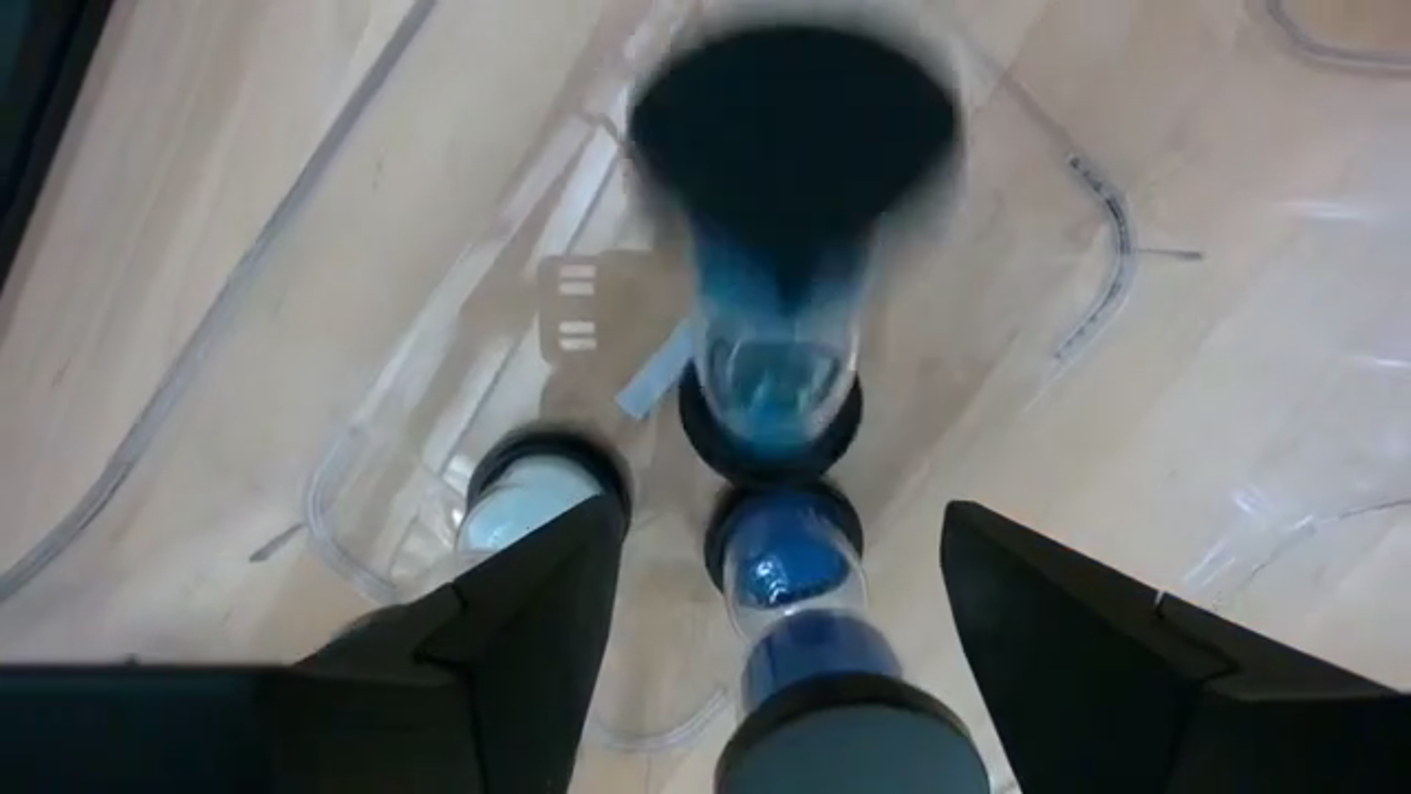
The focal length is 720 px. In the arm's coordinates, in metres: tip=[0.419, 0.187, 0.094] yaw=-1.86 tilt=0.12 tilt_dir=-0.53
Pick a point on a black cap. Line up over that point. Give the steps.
Black cap: pixel (516, 442)
Where the gripper would land: (745, 418)
Error right in the picture ≈ -0.063 m
Error up in the picture ≈ -0.013 m
Picture right, in the arm's axes = (cos(yaw), sin(yaw)) = (cos(-1.86), sin(-1.86)) = (-0.285, -0.958)
Picture up, in the arm's axes = (-sin(yaw), cos(yaw)) = (0.958, -0.285)
Move = error right * picture right + error up * picture up = -0.063 * (-0.285, -0.958) + (-0.013) * (0.958, -0.285) = (0.006, 0.064) m
Target = tip + move = (0.419, 0.187) + (0.006, 0.064) = (0.425, 0.251) m
Distance to move = sqrt(0.006^2 + 0.064^2) = 0.064 m
Lined up before moving (within 0.02 m)? 0.064 >= 0.02, so no
